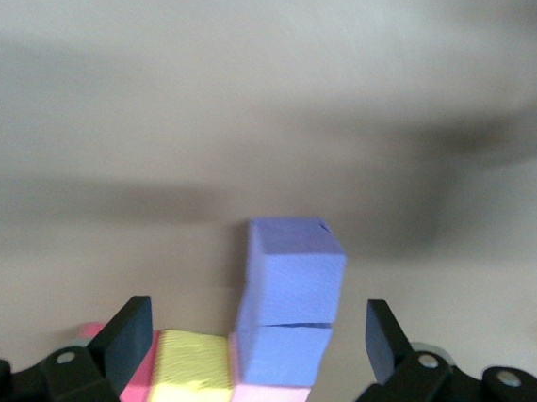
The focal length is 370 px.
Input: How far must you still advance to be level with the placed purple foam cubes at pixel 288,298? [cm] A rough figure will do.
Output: Estimated 9 cm.
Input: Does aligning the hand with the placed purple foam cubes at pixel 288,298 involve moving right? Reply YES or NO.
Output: YES
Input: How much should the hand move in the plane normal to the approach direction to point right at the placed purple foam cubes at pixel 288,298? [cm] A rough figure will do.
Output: The gripper should go 1 cm right and 3 cm down.
